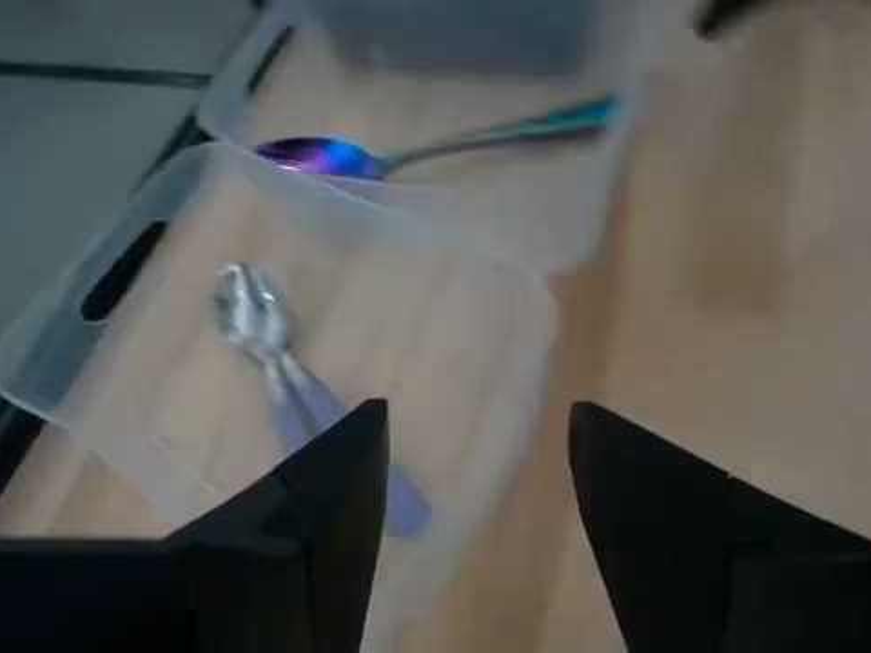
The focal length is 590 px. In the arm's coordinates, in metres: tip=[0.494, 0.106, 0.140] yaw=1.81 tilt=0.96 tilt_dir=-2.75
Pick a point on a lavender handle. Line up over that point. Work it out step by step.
Lavender handle: at (409, 514)
Where the gripper would land: (543, 580)
Gap right in the image ≈ -0.051 m
Gap up in the image ≈ 0.027 m
Image right, in the arm's axes = (cos(yaw), sin(yaw)) = (cos(1.81), sin(1.81)) = (-0.237, 0.972)
Image up, in the arm's axes = (-sin(yaw), cos(yaw)) = (-0.972, -0.237)
Move = gap right * image right + gap up * image up = -0.051 * (-0.237, 0.972) + 0.027 * (-0.972, -0.237) = (-0.014, -0.056) m
New position = tip + move = (0.494, 0.106) + (-0.014, -0.056) = (0.480, 0.050) m
Distance to move = sqrt((-0.014)^2 + (-0.056)^2) = 0.058 m
Lined up to begin with (within 0.02 m)? 0.058 >= 0.02, so no
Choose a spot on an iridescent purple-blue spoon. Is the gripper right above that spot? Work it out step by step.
Iridescent purple-blue spoon: at (316, 155)
Where the gripper would land: (543, 580)
Gap right in the image ≈ -0.098 m
Gap up in the image ≈ 0.214 m
Image right, in the arm's axes = (cos(yaw), sin(yaw)) = (cos(1.81), sin(1.81)) = (-0.237, 0.972)
Image up, in the arm's axes = (-sin(yaw), cos(yaw)) = (-0.972, -0.237)
Move = gap right * image right + gap up * image up = -0.098 * (-0.237, 0.972) + 0.214 * (-0.972, -0.237) = (-0.185, -0.146) m
New position = tip + move = (0.494, 0.106) + (-0.185, -0.146) = (0.309, -0.040) m
Distance to move = sqrt((-0.185)^2 + (-0.146)^2) = 0.236 m
Lined up (within 0.02 m)? 0.236 >= 0.02, so no
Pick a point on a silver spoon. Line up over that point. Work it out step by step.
Silver spoon: at (309, 409)
Where the gripper would land: (543, 580)
Gap right in the image ≈ -0.099 m
Gap up in the image ≈ 0.077 m
Image right, in the arm's axes = (cos(yaw), sin(yaw)) = (cos(1.81), sin(1.81)) = (-0.237, 0.972)
Image up, in the arm's axes = (-sin(yaw), cos(yaw)) = (-0.972, -0.237)
Move = gap right * image right + gap up * image up = -0.099 * (-0.237, 0.972) + 0.077 * (-0.972, -0.237) = (-0.051, -0.114) m
New position = tip + move = (0.494, 0.106) + (-0.051, -0.114) = (0.443, -0.008) m
Distance to move = sqrt((-0.051)^2 + (-0.114)^2) = 0.125 m
Lined up to begin with (within 0.02 m)? 0.125 >= 0.02, so no
